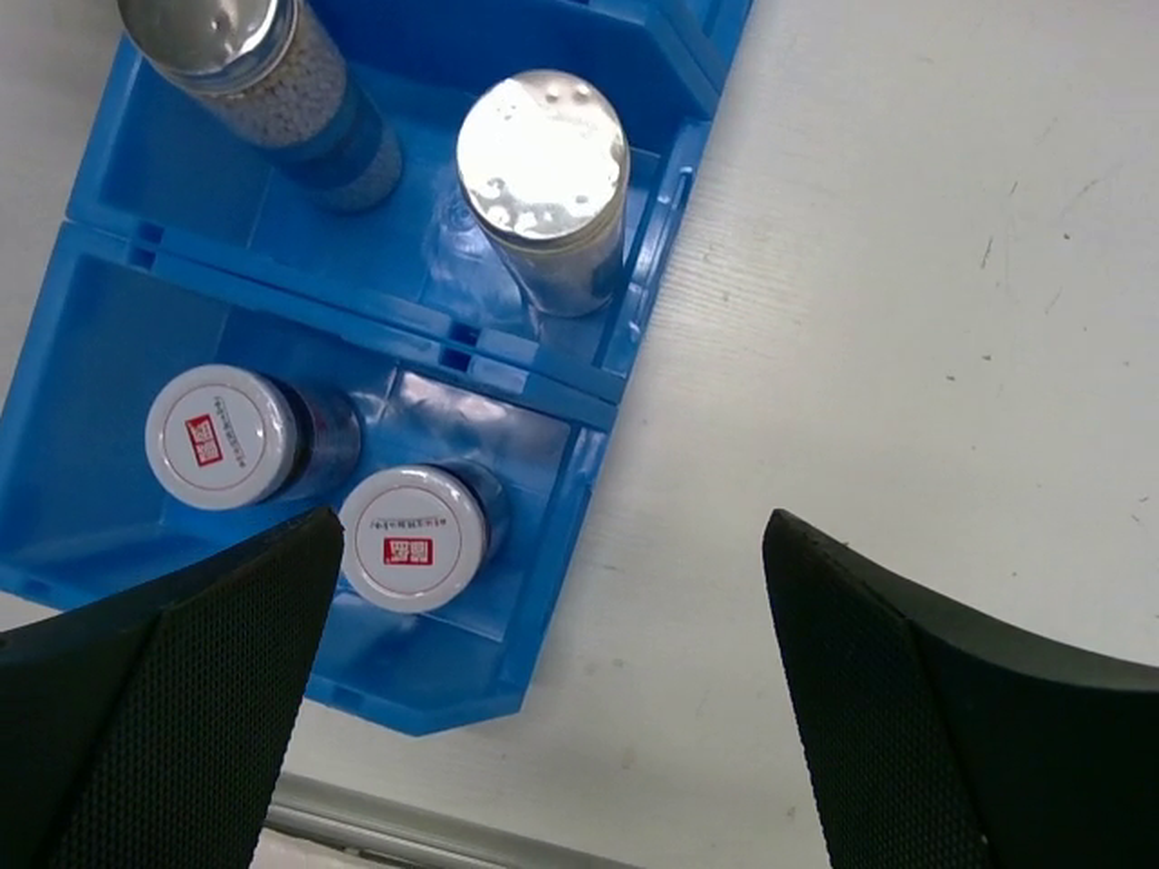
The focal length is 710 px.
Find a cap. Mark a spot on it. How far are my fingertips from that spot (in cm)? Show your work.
Where the fingertips would meet: at (549, 524), depth ≈ 14.9 cm
Cap: at (220, 429), depth ≈ 29.3 cm
Ahead = object depth - fingertip depth = 29.3 - 14.9 = 14.4 cm
Right of the fingertips ≈ -14.3 cm
Down from the fingertips ≈ -2.3 cm
Total distance = sqrt(ahead^2 + right^2 + down^2) = sqrt(14.4^2 + (-14.3)^2 + (-2.3)^2) = 20.4 cm
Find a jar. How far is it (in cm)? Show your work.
Location: (545, 158)
Opposite edges: (464, 193), (625, 193)
Span in the image = 625 - 464 = 161 px
True span ≈ 5.4 cm
Depth = focal length * true span / span in the image = 710 * 5.4 / 161 = 23.8 cm
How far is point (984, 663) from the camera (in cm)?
7.1
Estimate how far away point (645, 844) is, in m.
0.385
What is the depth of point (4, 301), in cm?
40.0
